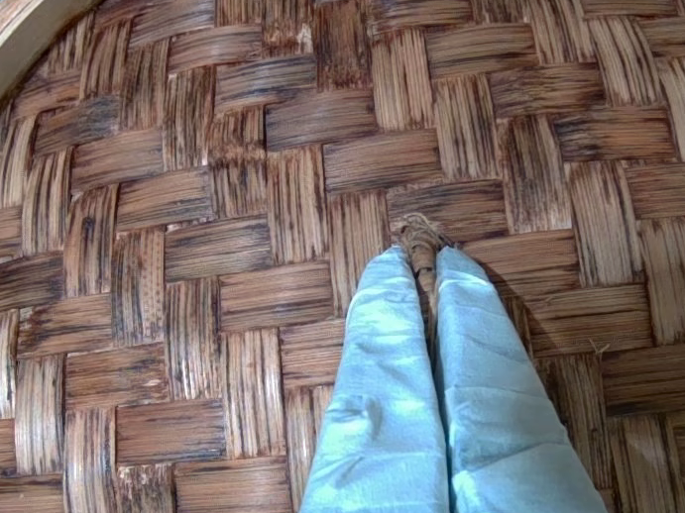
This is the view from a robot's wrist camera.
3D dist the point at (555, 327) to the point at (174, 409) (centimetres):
8
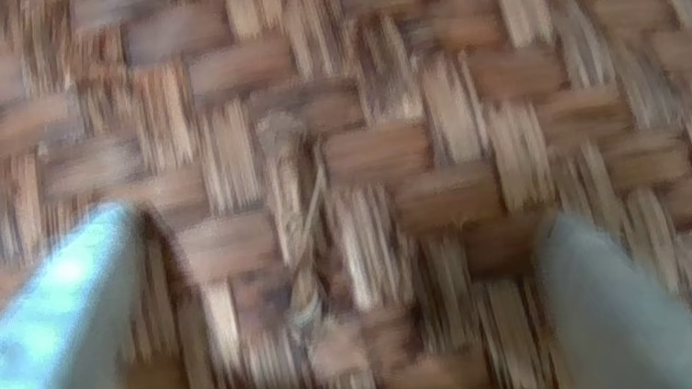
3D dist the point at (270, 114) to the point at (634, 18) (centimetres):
9
